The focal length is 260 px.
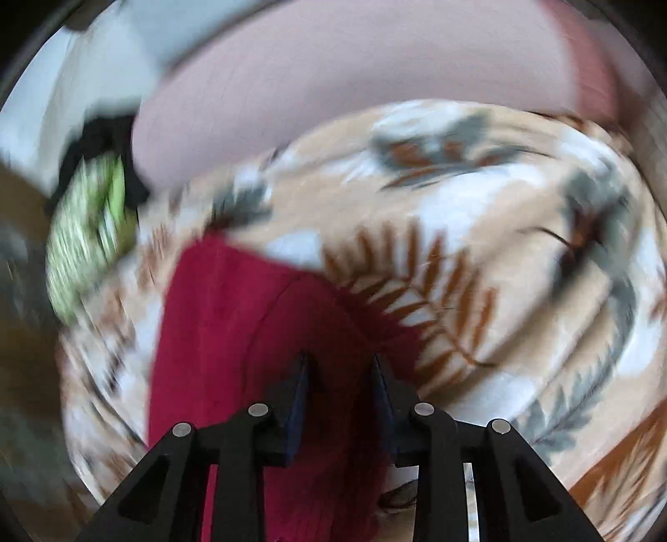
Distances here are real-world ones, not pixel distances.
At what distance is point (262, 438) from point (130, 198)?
50.2 cm

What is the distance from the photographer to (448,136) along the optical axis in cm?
18.9

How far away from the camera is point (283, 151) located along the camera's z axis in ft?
0.806

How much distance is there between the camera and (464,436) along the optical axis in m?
0.067

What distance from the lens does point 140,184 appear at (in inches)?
12.51

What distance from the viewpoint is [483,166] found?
6.46 inches

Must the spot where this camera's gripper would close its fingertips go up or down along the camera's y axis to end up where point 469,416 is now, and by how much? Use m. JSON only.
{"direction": "down", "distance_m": 0.031}

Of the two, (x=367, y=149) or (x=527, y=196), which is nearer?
(x=527, y=196)

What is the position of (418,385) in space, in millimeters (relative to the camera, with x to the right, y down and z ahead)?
(51, 55, 145)

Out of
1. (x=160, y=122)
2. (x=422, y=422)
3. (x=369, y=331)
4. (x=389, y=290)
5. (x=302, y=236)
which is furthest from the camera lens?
(x=160, y=122)

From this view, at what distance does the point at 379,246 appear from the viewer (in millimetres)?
189

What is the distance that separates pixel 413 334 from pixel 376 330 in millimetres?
24

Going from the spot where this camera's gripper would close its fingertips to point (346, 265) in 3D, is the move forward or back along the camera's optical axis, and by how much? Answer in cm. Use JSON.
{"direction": "forward", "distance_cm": 6.9}

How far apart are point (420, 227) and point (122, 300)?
475mm

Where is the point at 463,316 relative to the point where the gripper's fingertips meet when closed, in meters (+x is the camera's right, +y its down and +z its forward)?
(0.079, -0.024, 0.019)

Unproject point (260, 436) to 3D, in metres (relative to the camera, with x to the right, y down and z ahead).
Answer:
(-0.023, 0.043, 0.069)

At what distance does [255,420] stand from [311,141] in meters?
0.252

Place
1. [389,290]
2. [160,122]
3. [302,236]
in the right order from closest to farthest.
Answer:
[389,290], [302,236], [160,122]

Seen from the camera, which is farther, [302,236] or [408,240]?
[302,236]

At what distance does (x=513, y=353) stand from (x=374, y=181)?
0.185 metres

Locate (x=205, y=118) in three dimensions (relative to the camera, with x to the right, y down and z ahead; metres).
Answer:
(-0.164, -0.224, 0.237)

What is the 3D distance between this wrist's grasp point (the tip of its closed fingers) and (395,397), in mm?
48

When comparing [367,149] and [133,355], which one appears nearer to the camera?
[367,149]

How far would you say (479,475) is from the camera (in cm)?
5.7

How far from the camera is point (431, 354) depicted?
14.9 centimetres

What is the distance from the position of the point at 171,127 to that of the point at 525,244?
1.409 feet

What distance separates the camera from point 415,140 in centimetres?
20.3
